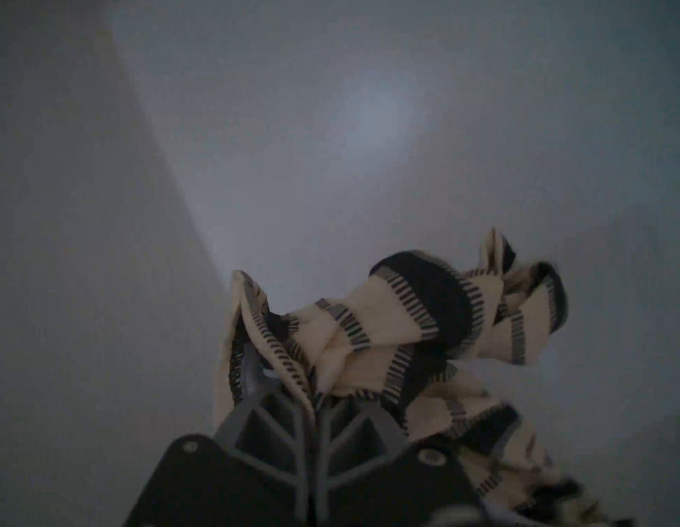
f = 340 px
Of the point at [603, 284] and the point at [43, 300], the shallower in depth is the point at [43, 300].
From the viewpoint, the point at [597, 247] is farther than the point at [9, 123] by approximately 12.6cm.
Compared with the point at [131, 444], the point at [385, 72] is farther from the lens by 15.1cm.
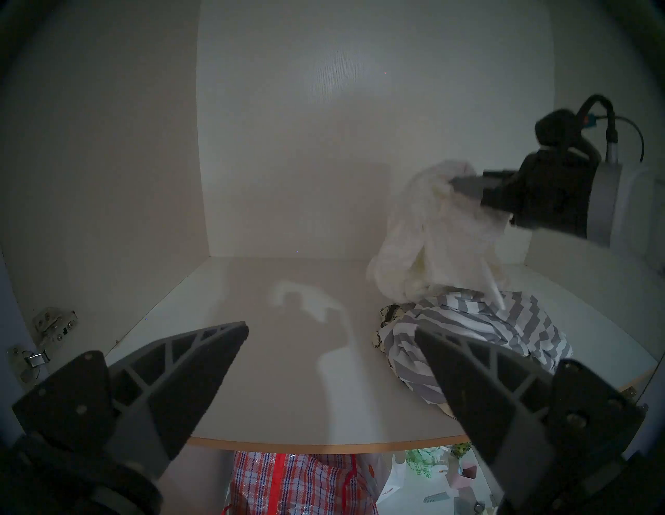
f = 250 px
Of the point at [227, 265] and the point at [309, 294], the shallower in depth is the point at [309, 294].
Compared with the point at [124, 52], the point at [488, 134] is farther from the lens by 31.6cm.
